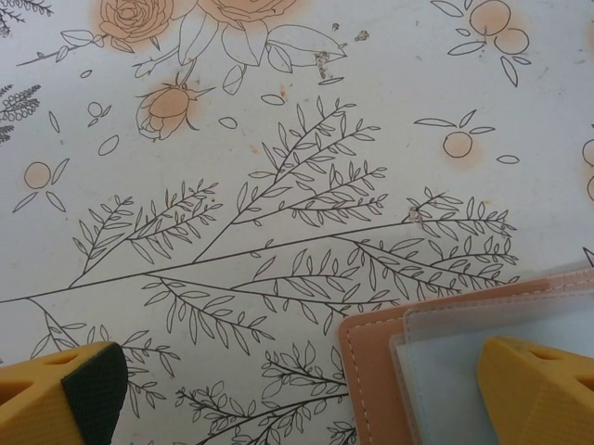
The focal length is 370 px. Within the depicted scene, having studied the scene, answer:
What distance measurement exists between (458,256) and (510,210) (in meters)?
0.020

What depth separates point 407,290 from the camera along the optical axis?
4.05 inches

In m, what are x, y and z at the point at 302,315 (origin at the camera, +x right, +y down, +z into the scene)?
(0.003, 0.027, 0.105)

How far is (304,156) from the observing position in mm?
111

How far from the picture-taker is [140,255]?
0.366 feet

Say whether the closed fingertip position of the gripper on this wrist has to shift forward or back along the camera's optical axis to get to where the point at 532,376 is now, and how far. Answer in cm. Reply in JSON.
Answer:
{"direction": "back", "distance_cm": 2.0}

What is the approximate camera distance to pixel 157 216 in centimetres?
11.3

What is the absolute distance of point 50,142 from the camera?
12.0 cm

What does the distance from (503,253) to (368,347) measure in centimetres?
4.6

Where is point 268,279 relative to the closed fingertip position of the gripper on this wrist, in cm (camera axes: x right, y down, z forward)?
(-0.9, -1.8, 1.4)

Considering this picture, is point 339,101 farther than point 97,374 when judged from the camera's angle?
Yes

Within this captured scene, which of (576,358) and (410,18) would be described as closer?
(576,358)

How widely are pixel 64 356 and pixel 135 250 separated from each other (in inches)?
1.46

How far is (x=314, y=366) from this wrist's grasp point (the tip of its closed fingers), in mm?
11

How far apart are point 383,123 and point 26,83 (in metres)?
0.121

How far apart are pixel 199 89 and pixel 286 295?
7.1 cm

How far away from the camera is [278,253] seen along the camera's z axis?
10.8cm

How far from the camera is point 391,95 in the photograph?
0.365ft

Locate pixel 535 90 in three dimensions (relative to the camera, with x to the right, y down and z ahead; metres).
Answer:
(0.072, -0.039, 0.107)

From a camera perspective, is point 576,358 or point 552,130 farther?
point 552,130

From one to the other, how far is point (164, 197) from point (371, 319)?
72 millimetres

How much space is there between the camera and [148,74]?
0.394 ft

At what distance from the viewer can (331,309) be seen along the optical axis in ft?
0.342

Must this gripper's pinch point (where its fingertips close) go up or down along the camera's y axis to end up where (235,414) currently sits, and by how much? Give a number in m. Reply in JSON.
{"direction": "down", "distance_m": 0.019}

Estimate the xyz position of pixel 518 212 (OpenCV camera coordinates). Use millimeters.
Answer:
(64, -3, 103)
